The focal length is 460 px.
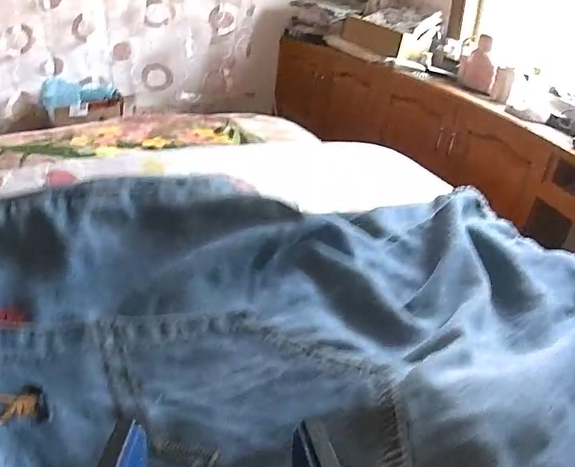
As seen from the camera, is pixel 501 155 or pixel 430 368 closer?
pixel 430 368

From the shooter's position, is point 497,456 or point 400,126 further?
point 400,126

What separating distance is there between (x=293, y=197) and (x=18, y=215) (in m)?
0.269

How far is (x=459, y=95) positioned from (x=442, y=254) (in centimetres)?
139.4

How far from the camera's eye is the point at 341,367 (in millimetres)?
189

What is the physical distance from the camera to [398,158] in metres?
0.584

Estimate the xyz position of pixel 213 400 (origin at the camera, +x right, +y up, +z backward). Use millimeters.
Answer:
(-29, -66, -172)

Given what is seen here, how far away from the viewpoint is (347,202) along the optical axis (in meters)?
0.436

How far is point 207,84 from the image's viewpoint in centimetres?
215.4

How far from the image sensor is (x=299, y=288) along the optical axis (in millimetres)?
234

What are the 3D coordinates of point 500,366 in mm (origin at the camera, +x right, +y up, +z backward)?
(103, -58, -196)

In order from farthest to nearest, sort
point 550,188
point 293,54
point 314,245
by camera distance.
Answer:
point 293,54, point 550,188, point 314,245

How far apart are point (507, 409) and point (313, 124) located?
2.146 meters

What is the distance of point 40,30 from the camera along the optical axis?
1.638 metres

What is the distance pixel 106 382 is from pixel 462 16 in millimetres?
2151

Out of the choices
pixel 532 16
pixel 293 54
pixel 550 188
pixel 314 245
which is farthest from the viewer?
pixel 293 54

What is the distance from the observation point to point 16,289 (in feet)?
0.572

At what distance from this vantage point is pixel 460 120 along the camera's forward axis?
151.7 centimetres

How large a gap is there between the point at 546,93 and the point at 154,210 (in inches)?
67.77

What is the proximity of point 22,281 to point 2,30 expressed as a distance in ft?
6.342

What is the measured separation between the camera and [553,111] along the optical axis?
57.52 inches

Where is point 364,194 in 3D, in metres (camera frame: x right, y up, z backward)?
(0.077, 0.041, -0.461)

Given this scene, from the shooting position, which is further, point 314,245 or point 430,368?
point 314,245
